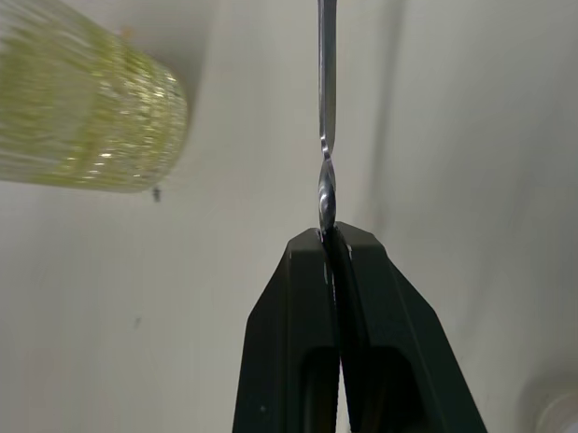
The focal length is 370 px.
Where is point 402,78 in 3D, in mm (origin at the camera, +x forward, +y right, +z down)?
(140, 44, -53)

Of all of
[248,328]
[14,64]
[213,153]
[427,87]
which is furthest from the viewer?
[213,153]

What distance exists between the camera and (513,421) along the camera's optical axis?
12.6 centimetres

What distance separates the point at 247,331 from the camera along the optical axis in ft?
0.220

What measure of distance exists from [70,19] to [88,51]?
12mm

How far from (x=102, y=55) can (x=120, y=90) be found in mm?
13

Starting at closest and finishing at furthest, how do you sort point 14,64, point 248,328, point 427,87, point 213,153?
point 248,328 → point 14,64 → point 427,87 → point 213,153

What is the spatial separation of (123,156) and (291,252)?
0.103 meters

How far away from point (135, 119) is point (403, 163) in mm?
107

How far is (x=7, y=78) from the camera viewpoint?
107 mm

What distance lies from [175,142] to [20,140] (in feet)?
0.223

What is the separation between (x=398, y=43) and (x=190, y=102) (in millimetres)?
98

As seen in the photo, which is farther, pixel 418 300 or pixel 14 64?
pixel 14 64

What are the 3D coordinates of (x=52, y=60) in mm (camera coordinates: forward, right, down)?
(115, -75, -50)

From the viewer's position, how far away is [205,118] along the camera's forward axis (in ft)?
0.566

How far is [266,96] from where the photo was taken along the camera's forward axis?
0.160 meters

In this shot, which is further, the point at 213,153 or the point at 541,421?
the point at 213,153

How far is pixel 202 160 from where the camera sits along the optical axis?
6.80 inches

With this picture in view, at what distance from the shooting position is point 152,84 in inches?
6.10

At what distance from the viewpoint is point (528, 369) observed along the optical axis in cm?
12.5

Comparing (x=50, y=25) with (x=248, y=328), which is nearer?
(x=248, y=328)

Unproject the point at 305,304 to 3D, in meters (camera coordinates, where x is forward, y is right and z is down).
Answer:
(0.065, 0.003, 0.016)

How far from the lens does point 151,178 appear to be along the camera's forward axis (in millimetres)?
169
